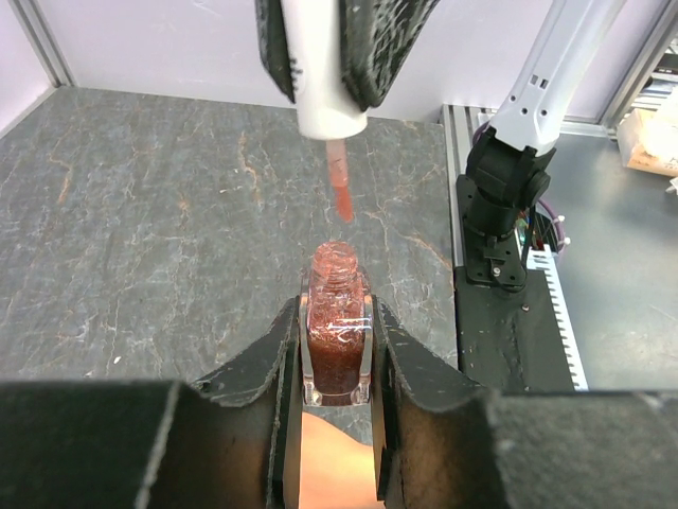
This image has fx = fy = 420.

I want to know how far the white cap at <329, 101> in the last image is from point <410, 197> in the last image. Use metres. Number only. 0.523
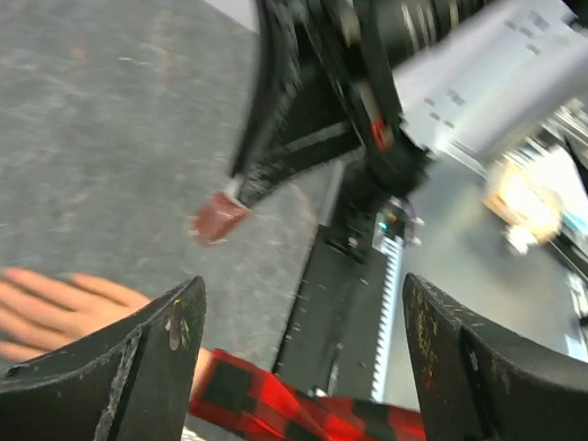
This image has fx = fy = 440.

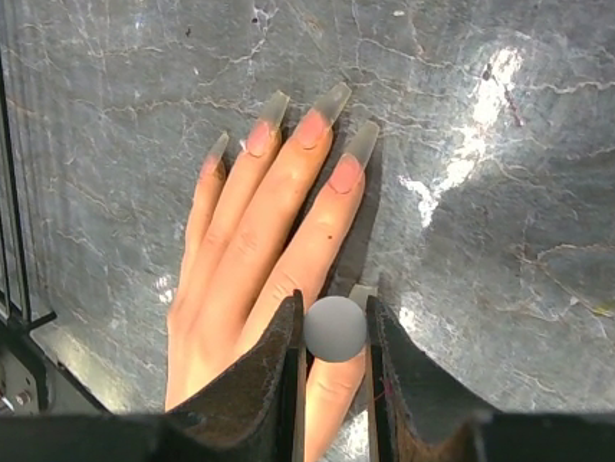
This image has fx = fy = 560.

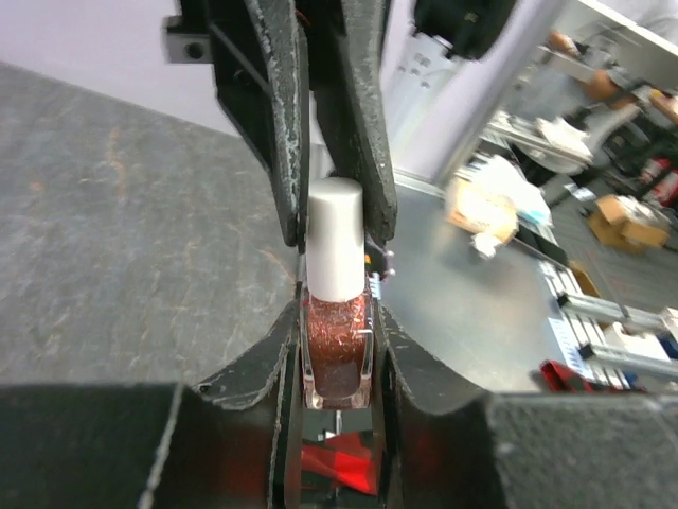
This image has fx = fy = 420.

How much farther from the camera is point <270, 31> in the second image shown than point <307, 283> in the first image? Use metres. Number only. 0.090
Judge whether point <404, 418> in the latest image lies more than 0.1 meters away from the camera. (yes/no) no
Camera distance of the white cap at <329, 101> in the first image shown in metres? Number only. 0.088
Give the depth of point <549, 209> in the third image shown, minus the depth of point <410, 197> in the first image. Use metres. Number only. -0.458
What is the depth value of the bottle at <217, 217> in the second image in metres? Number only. 0.260
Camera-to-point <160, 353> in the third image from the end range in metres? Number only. 0.103
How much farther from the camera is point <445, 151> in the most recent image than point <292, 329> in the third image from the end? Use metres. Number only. 0.393
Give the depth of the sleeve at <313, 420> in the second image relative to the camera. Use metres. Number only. 0.391
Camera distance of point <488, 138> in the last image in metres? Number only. 1.243
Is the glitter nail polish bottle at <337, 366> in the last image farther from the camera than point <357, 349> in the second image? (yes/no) no
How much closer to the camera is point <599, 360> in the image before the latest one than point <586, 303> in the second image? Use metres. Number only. 0.646
